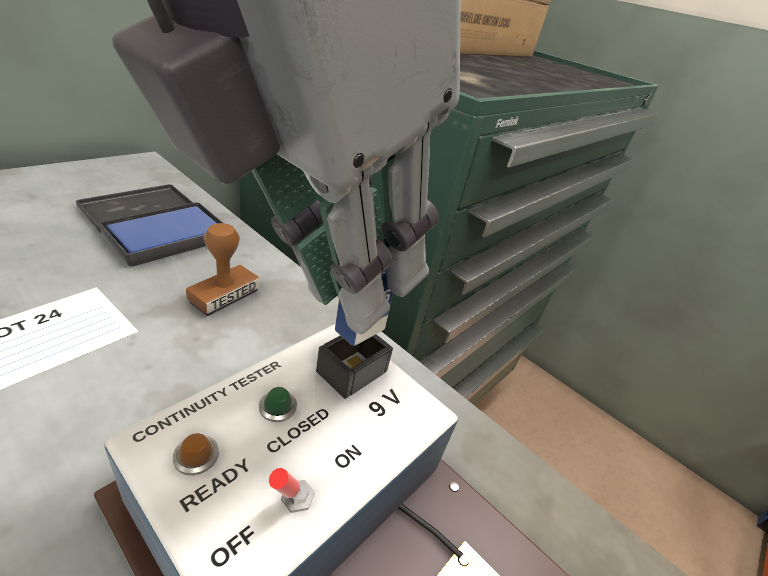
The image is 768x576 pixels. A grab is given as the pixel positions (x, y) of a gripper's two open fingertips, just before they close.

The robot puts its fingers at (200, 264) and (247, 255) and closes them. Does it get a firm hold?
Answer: Yes

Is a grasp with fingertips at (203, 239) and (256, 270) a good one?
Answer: Yes

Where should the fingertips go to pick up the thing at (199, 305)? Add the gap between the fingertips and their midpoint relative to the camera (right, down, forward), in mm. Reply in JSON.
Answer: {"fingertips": [[195, 274], [245, 242]], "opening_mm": 65, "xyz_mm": [-146, -27, 392]}

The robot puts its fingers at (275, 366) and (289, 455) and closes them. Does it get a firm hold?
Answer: Yes

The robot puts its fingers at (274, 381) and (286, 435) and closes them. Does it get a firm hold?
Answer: Yes

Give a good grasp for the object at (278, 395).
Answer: [[262, 369], [293, 451]]

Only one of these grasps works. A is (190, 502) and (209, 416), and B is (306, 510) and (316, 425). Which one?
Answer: A

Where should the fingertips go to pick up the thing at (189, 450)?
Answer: [[188, 493], [202, 423]]

